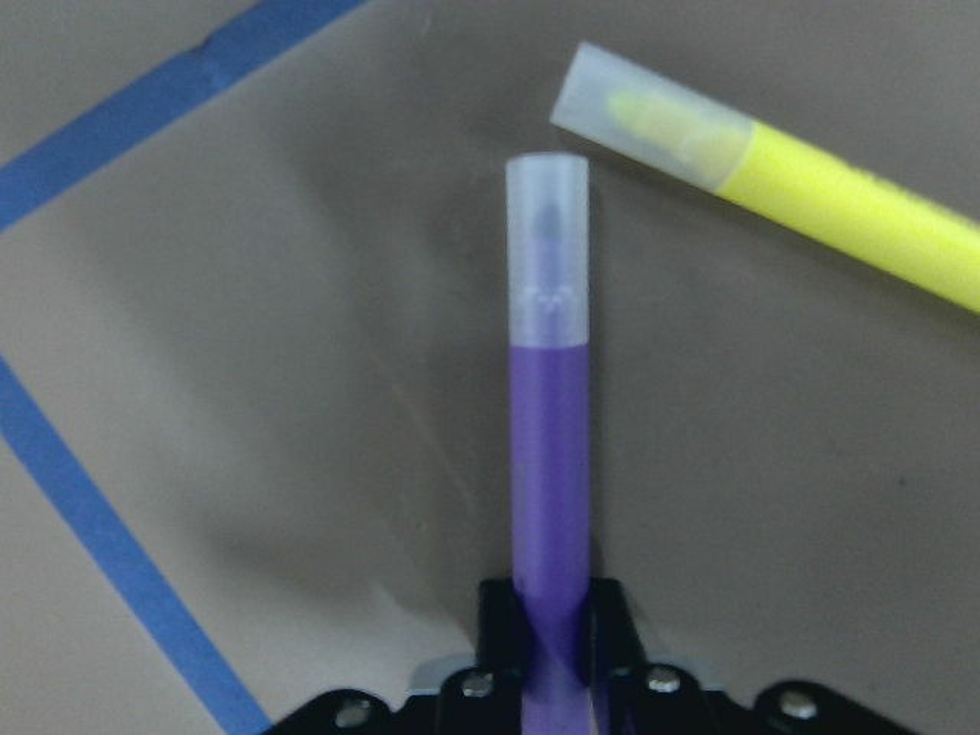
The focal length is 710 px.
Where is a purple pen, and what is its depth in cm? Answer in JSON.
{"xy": [545, 182], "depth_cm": 13.1}
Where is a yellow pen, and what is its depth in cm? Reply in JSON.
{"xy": [614, 103], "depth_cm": 13.2}
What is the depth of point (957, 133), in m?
0.145
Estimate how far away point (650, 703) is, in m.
0.108
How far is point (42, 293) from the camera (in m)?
0.139
